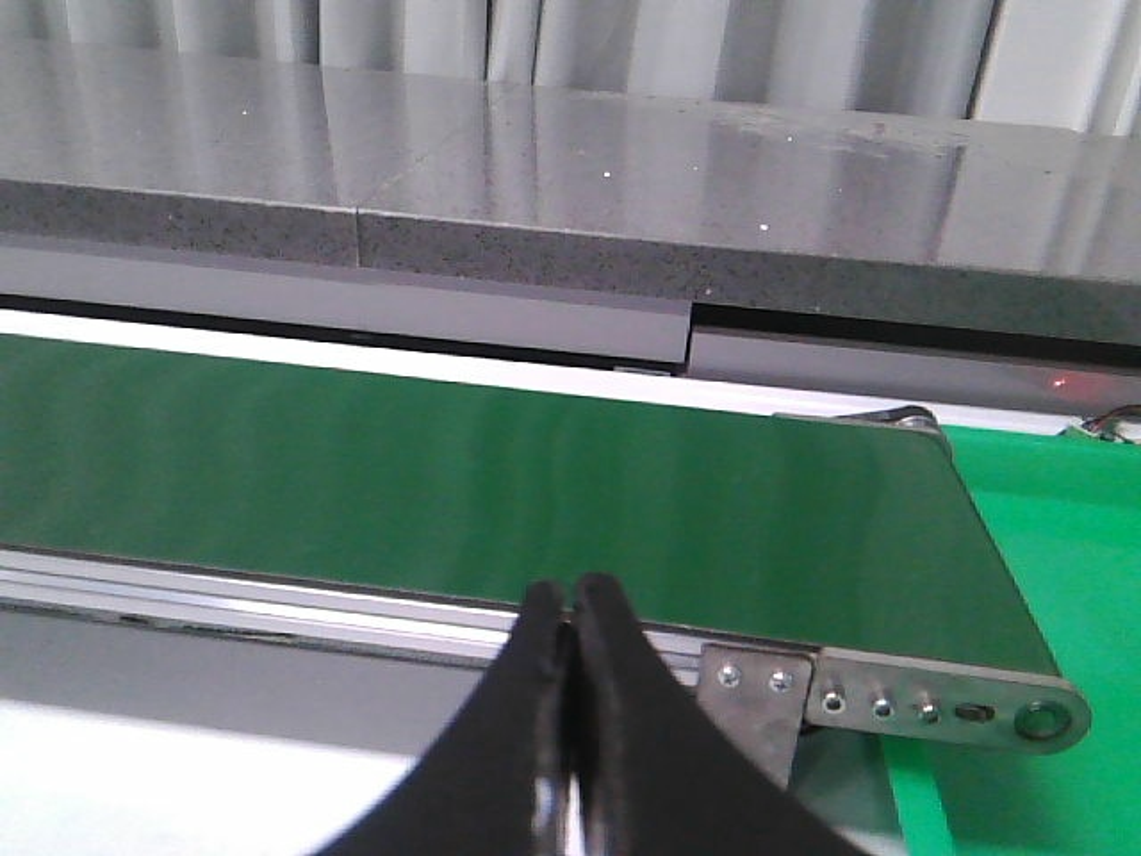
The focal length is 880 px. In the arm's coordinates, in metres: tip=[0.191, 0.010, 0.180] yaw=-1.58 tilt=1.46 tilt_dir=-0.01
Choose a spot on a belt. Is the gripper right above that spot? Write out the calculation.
Belt: at (446, 482)
Going straight down, the gripper lands: below the image
Error right in the image ~ -0.049 m
Error up in the image ~ 0.199 m
Image right, in the arm's axes = (cos(yaw), sin(yaw)) = (cos(-1.58), sin(-1.58)) = (-0.009, -1.000)
Image up, in the arm's axes = (-sin(yaw), cos(yaw)) = (1.000, -0.009)
Move = error right * image right + error up * image up = -0.049 * (-0.009, -1.000) + 0.199 * (1.000, -0.009) = (0.199, 0.047) m
New position = tip + move = (0.191, 0.010) + (0.199, 0.047) = (0.390, 0.057) m
Distance to move = sqrt(0.199**2 + 0.047**2) = 0.204 m
Lined up (within 0.02 m)? 0.204 >= 0.02, so no
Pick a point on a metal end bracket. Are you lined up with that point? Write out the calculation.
Metal end bracket: at (926, 698)
Going straight down, the gripper lands: below the image
Error right in the image ~ 0.106 m
Error up in the image ~ 0.110 m
Image right, in the arm's axes = (cos(yaw), sin(yaw)) = (cos(-1.58), sin(-1.58)) = (-0.009, -1.000)
Image up, in the arm's axes = (-sin(yaw), cos(yaw)) = (1.000, -0.009)
Move = error right * image right + error up * image up = 0.106 * (-0.009, -1.000) + 0.110 * (1.000, -0.009) = (0.109, -0.107) m
New position = tip + move = (0.191, 0.010) + (0.109, -0.107) = (0.300, -0.097) m
Distance to move = sqrt(0.109**2 + (-0.107)**2) = 0.153 m
Lined up (within 0.02 m)? 0.153 >= 0.02, so no
